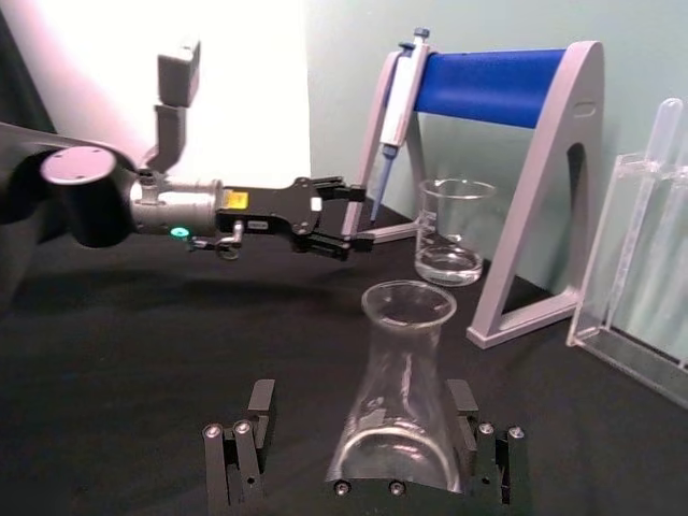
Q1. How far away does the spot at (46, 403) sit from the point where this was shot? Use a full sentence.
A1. From where the picture was taken, the spot at (46, 403) is about 13.5 inches away.

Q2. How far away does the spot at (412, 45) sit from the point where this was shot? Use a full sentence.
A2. From where the picture was taken, the spot at (412, 45) is about 19.5 inches away.

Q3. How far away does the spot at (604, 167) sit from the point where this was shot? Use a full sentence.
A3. From where the picture was taken, the spot at (604, 167) is about 17.1 inches away.

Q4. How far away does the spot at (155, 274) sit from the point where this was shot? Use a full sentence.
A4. From where the picture was taken, the spot at (155, 274) is about 22.0 inches away.

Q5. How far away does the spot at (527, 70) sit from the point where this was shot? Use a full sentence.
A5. From where the picture was taken, the spot at (527, 70) is about 15.3 inches away.

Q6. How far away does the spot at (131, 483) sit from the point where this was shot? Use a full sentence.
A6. From where the picture was taken, the spot at (131, 483) is about 10.8 inches away.

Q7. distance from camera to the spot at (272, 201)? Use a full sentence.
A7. Seen from the camera, the spot at (272, 201) lies at a depth of 16.1 inches.

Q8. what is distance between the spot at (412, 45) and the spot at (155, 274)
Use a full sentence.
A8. The direct distance between the spot at (412, 45) and the spot at (155, 274) works out to 17.0 inches.

